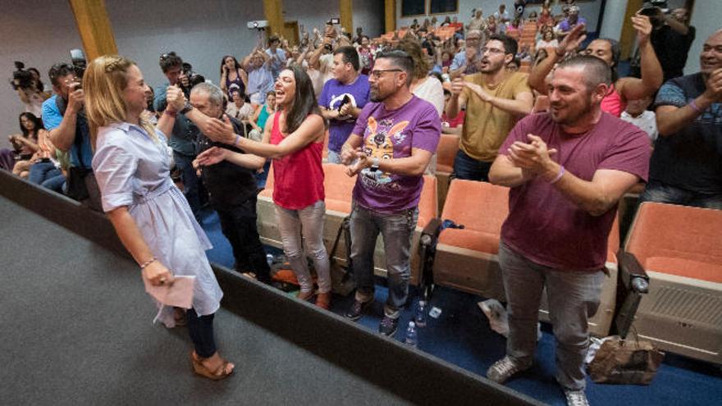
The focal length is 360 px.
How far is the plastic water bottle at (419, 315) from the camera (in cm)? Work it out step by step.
Endpoints: (421, 299), (420, 327)
Actual size: about 18.0 cm
Apparent size = sqrt((421 - 420)^2 + (327 - 299)^2) = 28 px
Depth = focal length * actual size / apparent size = 360 * 18.0 / 28 = 231.4 cm
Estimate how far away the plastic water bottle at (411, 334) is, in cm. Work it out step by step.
Endpoints: (414, 322), (409, 346)
Actual size: about 14.9 cm
Apparent size = sqrt((414 - 409)^2 + (346 - 322)^2) = 25 px
Depth = focal length * actual size / apparent size = 360 * 14.9 / 25 = 214.6 cm
